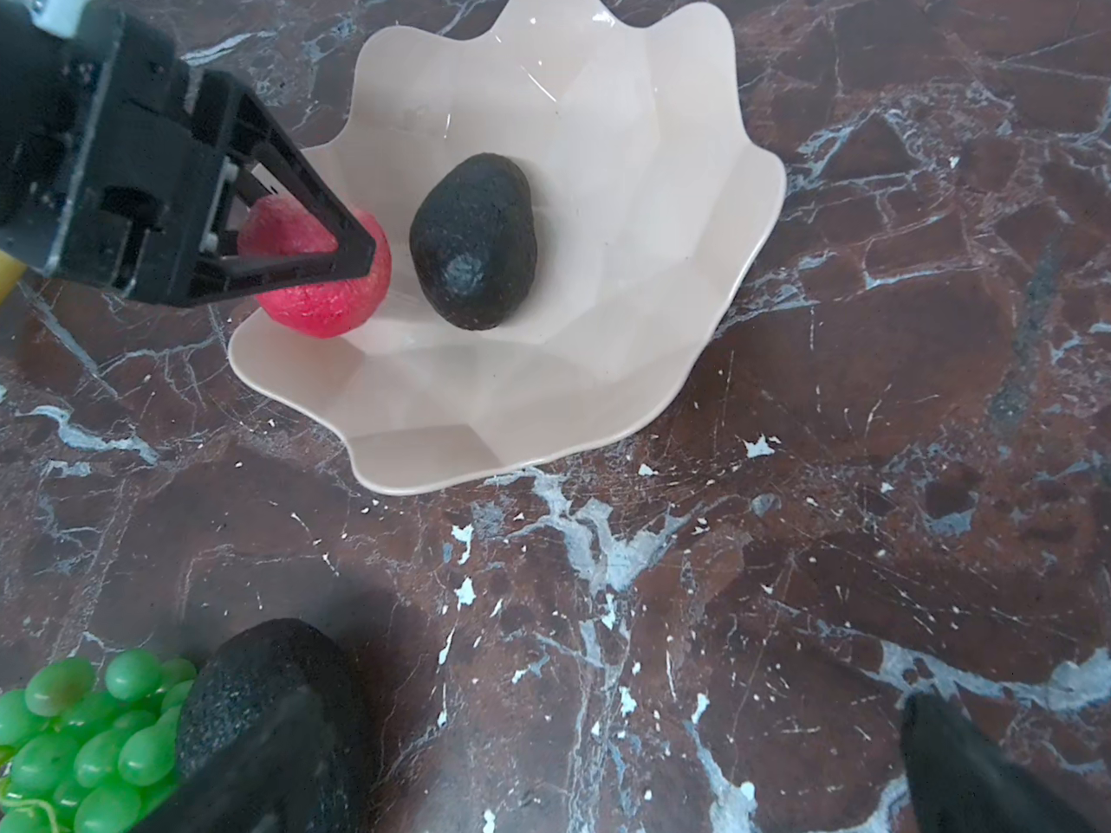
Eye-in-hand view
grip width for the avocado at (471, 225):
5.7 centimeters
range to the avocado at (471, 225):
26.1 centimeters
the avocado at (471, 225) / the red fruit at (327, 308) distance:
6.9 centimeters
